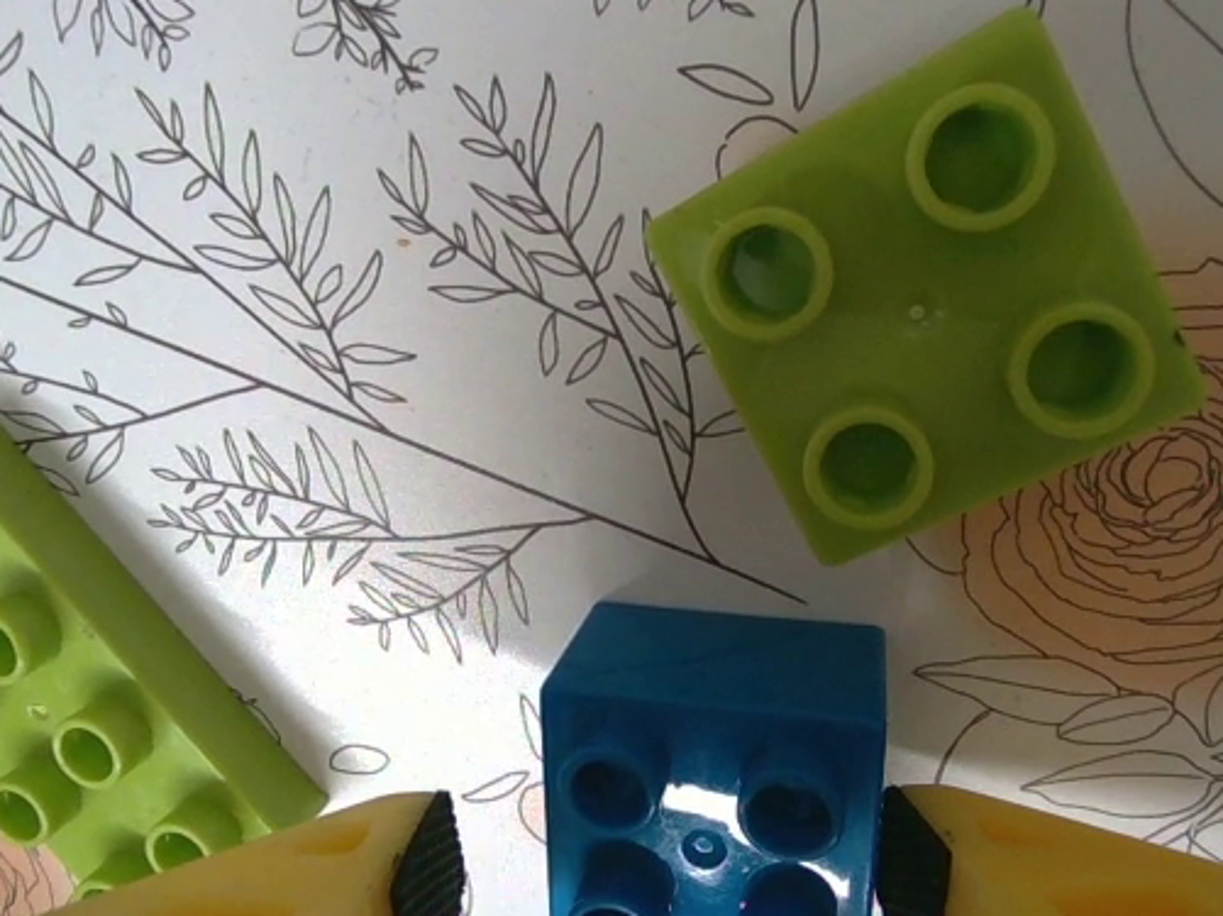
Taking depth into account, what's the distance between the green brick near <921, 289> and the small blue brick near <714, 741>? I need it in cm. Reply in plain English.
The distance is about 4.3 centimetres.

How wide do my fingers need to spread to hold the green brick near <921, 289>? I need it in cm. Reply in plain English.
3.1 centimetres or so.

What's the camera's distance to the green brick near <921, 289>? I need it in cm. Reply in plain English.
Its depth is about 7.0 centimetres.

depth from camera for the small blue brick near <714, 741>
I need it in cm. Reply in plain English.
The camera is 8.5 centimetres from the small blue brick near <714, 741>.

